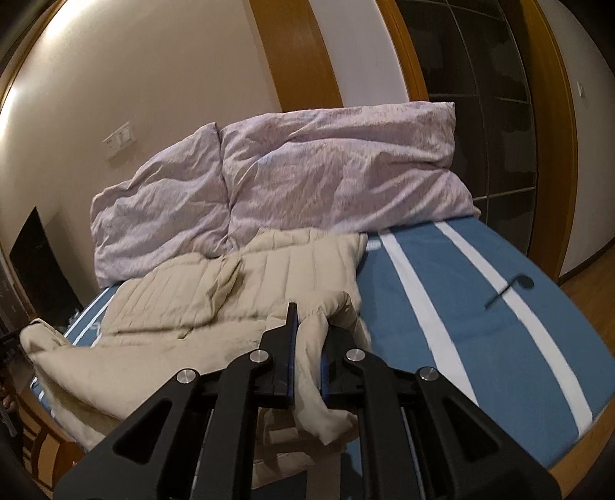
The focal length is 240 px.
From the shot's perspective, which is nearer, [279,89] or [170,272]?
[170,272]

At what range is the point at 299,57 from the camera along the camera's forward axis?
1.586 feet

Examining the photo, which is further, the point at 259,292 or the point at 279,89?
the point at 279,89

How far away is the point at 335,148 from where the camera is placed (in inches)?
17.69

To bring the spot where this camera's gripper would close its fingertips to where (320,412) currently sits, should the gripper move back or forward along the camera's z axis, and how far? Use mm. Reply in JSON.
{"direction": "back", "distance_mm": 60}

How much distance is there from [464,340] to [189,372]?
26.9 centimetres

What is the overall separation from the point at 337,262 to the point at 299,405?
282 millimetres

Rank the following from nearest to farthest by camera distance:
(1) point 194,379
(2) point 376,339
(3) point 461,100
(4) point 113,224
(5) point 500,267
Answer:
(1) point 194,379, (2) point 376,339, (5) point 500,267, (4) point 113,224, (3) point 461,100

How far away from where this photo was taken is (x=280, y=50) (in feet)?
1.551

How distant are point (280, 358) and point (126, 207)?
762 millimetres

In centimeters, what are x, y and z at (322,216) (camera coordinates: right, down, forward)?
(3.4, -7.2, 50.4)

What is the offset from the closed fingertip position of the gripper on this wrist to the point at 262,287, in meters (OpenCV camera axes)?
(-0.070, 0.021, 0.233)

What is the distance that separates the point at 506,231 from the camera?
1017 millimetres

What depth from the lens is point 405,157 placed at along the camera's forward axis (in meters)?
0.442

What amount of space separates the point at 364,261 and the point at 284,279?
147 millimetres

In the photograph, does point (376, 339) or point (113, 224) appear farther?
point (113, 224)

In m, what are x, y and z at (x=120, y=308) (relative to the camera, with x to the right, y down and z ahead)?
(-0.411, 0.130, 0.392)

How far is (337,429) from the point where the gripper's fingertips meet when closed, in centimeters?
6.8

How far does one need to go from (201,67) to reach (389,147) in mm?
588

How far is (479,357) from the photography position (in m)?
0.183

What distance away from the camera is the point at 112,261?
0.608m

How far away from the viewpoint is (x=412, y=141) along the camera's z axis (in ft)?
1.501

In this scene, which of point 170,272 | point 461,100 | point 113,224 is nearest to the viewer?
point 170,272

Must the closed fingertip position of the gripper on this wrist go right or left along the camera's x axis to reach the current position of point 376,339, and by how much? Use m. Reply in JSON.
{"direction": "right", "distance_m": 0.081}

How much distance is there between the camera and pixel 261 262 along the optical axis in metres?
0.440

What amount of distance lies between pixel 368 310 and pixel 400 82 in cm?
61.7

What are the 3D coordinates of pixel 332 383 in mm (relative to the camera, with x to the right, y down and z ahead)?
(9, 44, 69)
